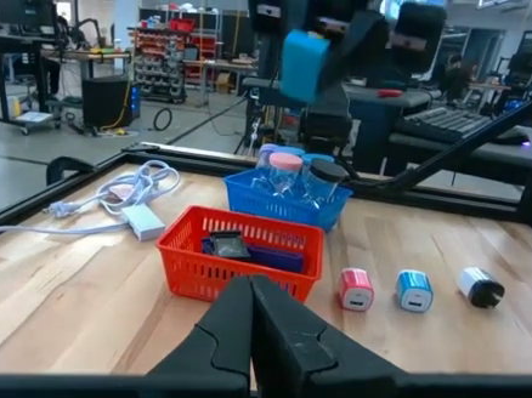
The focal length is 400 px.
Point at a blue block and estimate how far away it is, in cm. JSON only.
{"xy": [305, 49], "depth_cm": 32.8}
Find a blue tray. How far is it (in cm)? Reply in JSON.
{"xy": [254, 202], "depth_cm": 53.5}
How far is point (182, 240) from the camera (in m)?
0.430
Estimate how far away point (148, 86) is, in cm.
516.3
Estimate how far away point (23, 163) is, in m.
3.382
